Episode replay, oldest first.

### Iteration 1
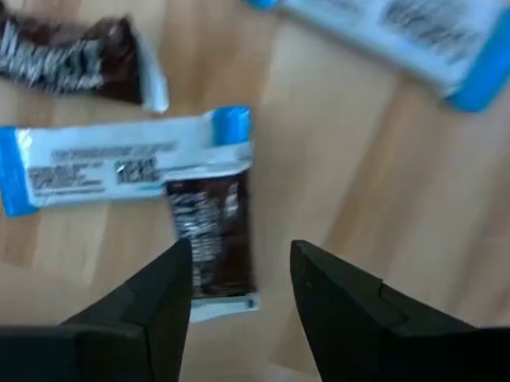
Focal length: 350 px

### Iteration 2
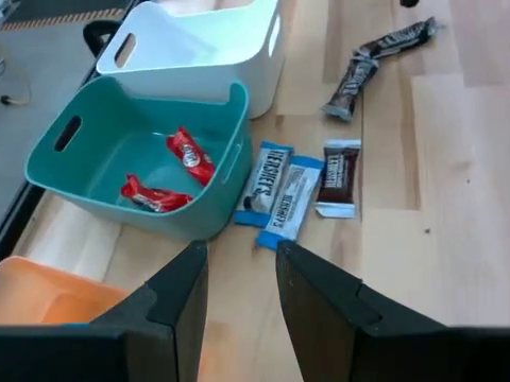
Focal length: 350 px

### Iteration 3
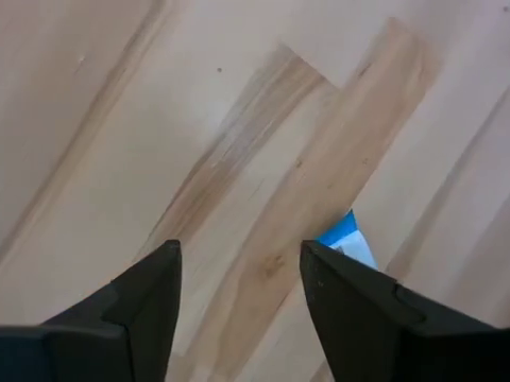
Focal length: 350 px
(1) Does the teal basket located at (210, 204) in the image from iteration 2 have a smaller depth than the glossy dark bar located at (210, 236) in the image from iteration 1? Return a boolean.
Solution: False
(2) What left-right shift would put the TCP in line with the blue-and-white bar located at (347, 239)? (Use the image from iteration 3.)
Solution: 0.063 m right.

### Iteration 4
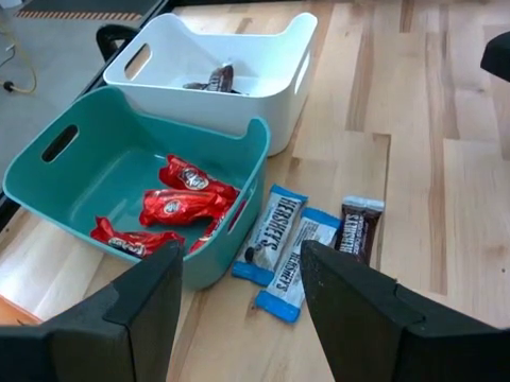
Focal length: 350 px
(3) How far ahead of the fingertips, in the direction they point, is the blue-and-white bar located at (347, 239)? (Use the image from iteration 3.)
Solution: 0.070 m.

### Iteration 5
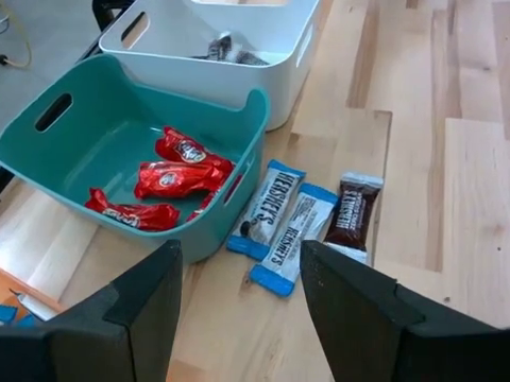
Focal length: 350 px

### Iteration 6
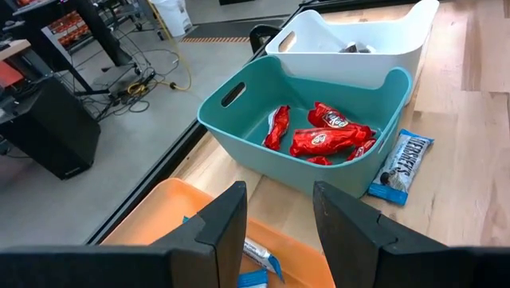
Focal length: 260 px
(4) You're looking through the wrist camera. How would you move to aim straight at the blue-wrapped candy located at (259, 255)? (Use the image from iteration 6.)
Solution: 0.009 m left and 0.102 m down.
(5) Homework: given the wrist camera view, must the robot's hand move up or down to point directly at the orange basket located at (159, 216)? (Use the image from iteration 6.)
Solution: Down.
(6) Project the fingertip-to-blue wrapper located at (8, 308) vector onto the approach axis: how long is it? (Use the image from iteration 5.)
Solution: 0.112 m.
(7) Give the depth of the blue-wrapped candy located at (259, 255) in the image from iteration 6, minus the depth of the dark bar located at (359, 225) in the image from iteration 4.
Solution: -0.057 m.
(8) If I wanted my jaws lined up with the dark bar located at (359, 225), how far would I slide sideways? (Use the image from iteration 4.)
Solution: 0.106 m right.
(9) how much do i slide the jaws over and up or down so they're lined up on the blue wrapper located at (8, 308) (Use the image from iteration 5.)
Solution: 0.162 m left and 0.111 m down.
